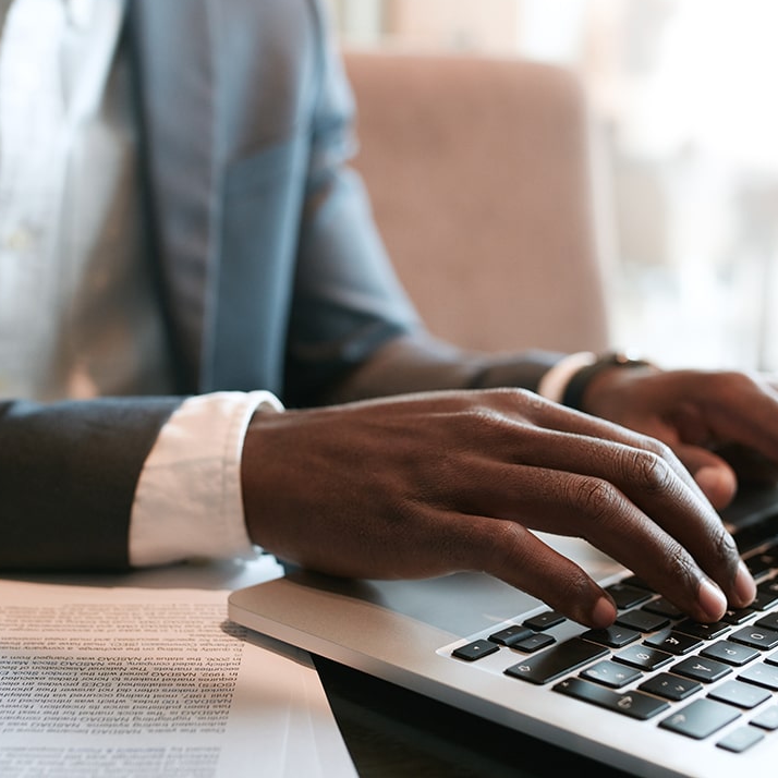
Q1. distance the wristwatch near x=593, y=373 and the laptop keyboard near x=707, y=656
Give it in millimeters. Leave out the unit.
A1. 334

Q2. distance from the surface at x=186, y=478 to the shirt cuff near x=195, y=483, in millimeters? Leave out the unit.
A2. 5

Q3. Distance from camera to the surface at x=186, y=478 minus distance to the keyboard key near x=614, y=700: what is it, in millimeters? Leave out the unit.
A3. 149

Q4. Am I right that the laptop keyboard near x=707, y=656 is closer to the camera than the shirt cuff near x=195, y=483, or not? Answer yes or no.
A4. Yes.

